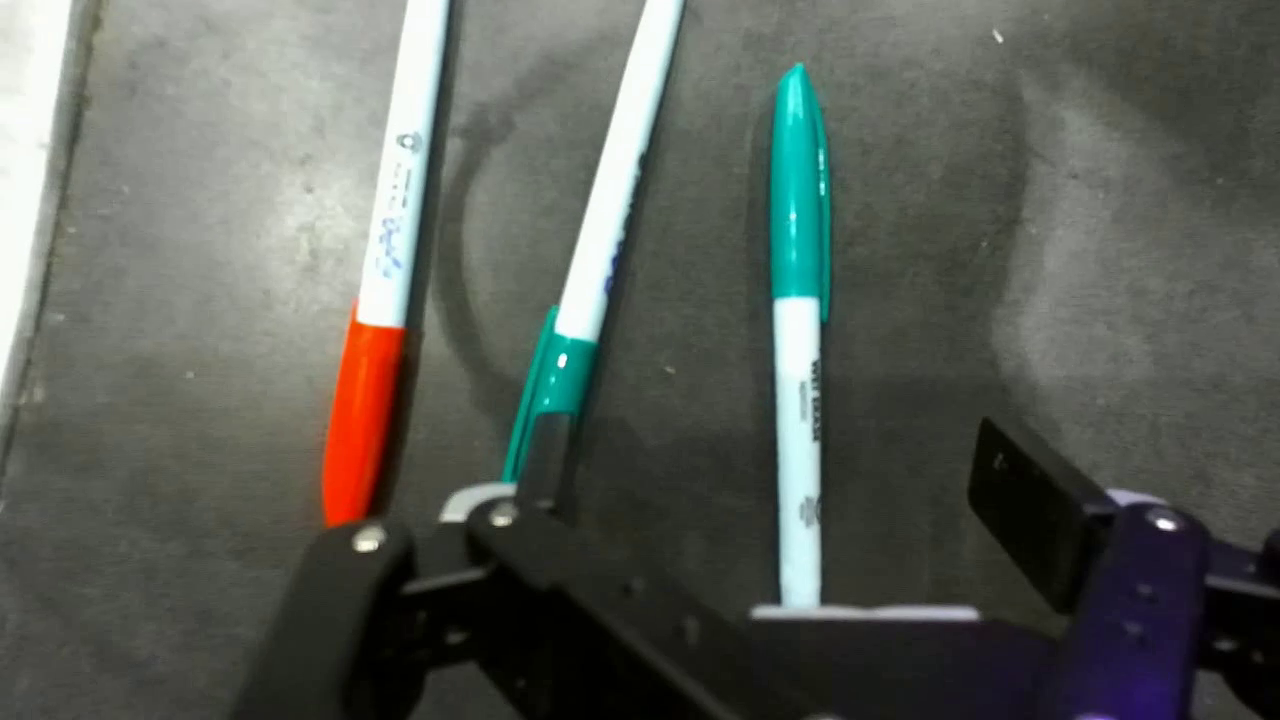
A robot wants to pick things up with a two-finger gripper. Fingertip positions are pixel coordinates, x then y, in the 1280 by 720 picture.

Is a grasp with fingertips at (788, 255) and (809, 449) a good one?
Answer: No

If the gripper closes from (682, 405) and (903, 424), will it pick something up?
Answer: Yes

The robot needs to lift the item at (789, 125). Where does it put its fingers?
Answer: [[706, 347], [888, 354]]

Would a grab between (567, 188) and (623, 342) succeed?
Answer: No

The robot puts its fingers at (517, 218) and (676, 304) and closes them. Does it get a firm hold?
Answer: Yes

